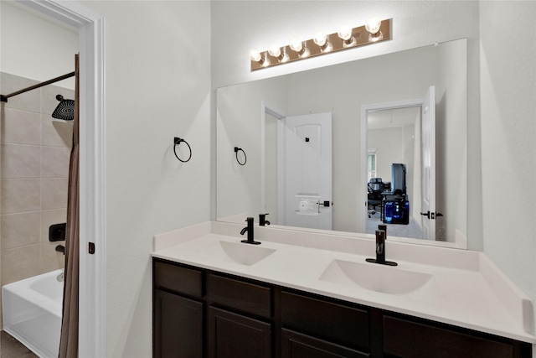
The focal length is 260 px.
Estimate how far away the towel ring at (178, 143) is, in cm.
172.6
